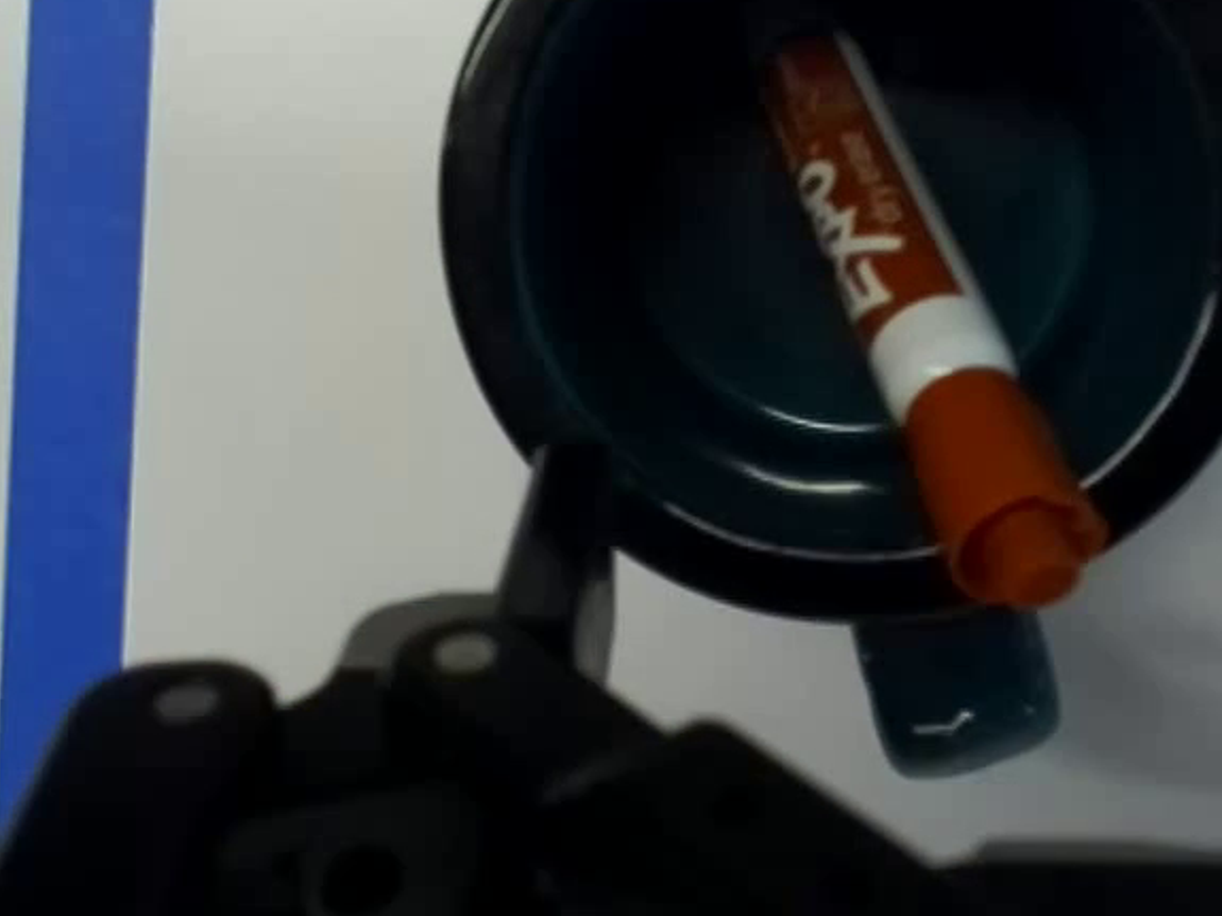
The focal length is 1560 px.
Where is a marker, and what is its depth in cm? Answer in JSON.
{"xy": [1012, 513], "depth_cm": 17.3}
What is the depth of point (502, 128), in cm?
18.8
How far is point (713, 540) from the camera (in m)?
0.19
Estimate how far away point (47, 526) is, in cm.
29.1
